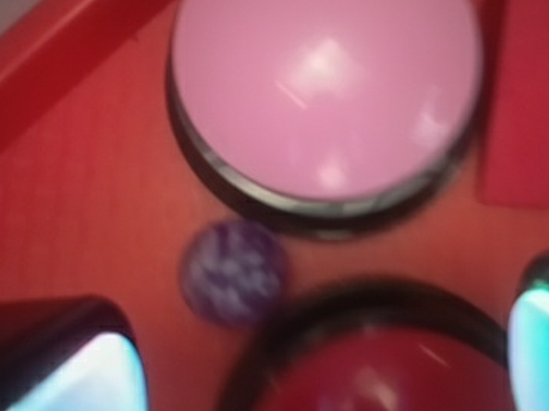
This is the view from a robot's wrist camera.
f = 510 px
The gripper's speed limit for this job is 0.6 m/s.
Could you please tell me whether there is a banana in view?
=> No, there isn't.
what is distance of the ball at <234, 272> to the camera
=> 12.6 centimetres
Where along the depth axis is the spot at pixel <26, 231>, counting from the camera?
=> 15.4 centimetres
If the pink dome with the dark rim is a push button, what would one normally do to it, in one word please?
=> Press
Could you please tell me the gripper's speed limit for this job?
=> 0.6 m/s
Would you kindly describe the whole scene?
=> A glossy pink dome with a dark and silvery rim sits on a red surface, with a similar red dome partly in view below it. A small round purple and white item lies between them. Parts of the gripper show at the lower left and right edges, and the image is rather blurry.
